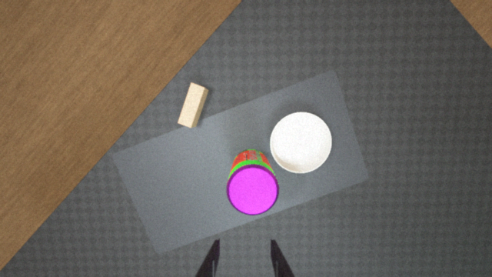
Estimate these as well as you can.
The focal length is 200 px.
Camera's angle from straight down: 6°
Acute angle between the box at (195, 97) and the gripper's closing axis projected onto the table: 70°
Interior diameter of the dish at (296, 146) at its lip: 9.9 cm
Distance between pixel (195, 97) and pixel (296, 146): 19.1 cm
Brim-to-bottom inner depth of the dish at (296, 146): 2.2 cm
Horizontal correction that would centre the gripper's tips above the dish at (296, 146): 10.0 cm
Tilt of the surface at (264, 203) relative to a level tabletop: 0°
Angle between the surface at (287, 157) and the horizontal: 1°
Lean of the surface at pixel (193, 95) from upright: 90°
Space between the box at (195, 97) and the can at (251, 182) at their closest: 8.9 cm
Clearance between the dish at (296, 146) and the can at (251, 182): 1.1 cm
